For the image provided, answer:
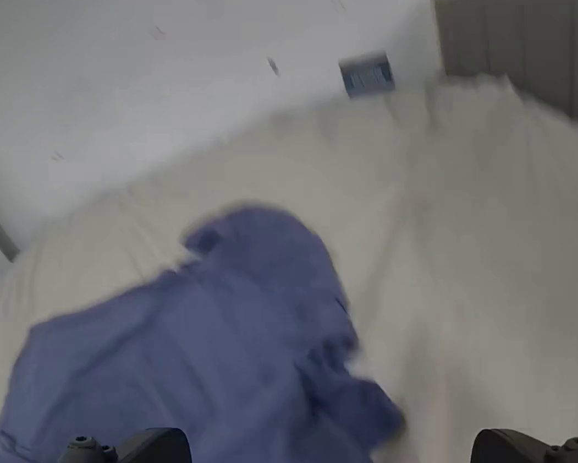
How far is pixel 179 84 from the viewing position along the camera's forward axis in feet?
3.414

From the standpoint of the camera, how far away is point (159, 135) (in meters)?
1.135

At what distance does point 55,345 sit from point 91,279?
0.165 m

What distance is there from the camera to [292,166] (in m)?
0.622

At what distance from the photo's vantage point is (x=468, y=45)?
700 millimetres

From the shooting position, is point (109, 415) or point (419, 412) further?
point (109, 415)

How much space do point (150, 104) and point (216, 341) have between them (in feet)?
3.491

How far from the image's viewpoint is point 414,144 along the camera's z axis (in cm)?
53.0

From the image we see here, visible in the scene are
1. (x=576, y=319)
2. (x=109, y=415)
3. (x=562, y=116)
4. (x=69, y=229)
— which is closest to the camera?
(x=576, y=319)

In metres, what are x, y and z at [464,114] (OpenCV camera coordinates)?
(0.361, -0.267, 0.576)

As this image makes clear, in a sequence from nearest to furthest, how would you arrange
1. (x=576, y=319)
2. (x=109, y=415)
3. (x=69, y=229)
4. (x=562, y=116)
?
(x=576, y=319)
(x=109, y=415)
(x=562, y=116)
(x=69, y=229)

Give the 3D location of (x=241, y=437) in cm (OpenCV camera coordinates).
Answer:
(-4.6, 17.1, 22.4)

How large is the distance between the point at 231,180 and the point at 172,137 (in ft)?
2.049

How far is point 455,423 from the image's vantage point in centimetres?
17.8

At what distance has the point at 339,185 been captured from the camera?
0.499m

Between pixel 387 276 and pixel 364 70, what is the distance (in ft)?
3.195

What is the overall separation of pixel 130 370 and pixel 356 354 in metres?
0.268

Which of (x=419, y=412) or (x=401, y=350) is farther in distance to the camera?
(x=401, y=350)

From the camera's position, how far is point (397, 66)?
3.353 feet

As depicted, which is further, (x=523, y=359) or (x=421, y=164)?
(x=421, y=164)

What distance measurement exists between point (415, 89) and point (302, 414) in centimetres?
88.9

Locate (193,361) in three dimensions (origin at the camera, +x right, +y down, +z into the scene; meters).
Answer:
(-0.106, 0.134, 0.306)

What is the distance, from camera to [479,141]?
0.464 m
